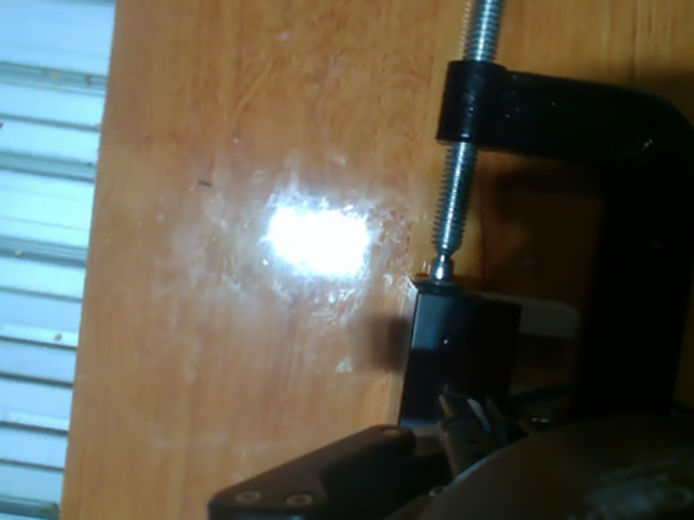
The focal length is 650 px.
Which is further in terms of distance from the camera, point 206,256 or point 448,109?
point 206,256

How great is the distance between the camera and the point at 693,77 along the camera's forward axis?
0.331 meters

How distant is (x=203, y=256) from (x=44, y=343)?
9.9 centimetres

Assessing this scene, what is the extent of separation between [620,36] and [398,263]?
0.532 feet

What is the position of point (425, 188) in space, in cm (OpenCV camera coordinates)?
(4.1, -3.7, 34.0)

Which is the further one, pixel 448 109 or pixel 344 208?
pixel 344 208

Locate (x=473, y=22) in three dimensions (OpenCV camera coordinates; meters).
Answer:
(0.061, -0.115, 0.316)

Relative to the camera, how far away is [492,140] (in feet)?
1.036

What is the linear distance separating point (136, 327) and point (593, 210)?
0.812 ft

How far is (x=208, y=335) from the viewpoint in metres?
0.348

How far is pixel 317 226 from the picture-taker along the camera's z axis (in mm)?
343

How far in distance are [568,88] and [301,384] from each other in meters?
0.202

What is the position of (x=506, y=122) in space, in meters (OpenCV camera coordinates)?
(0.078, -0.067, 0.318)

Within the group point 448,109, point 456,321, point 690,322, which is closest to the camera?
point 456,321

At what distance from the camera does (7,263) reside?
1.162 ft

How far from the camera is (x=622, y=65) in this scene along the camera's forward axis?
0.333 metres

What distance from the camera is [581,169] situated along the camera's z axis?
337mm

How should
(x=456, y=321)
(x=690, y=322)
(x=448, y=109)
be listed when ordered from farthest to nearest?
(x=690, y=322) > (x=448, y=109) > (x=456, y=321)

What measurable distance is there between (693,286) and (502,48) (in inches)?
6.23

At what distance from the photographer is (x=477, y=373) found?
26.2 cm

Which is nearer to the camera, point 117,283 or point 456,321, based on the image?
point 456,321

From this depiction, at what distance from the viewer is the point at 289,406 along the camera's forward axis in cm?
34.8

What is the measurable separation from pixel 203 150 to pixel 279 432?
15.4 centimetres
